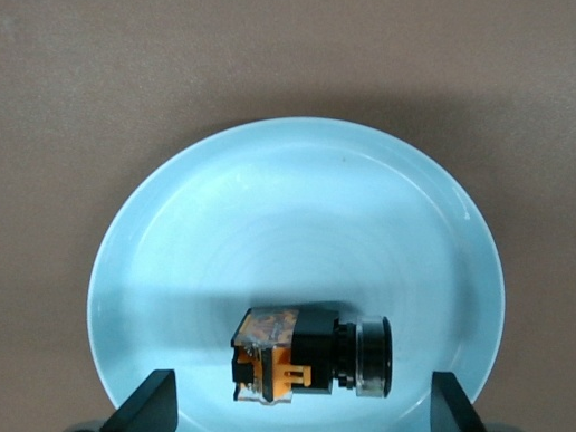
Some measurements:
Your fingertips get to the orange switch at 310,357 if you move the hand 0.002 metres to the right, 0.009 metres up and 0.013 metres forward.
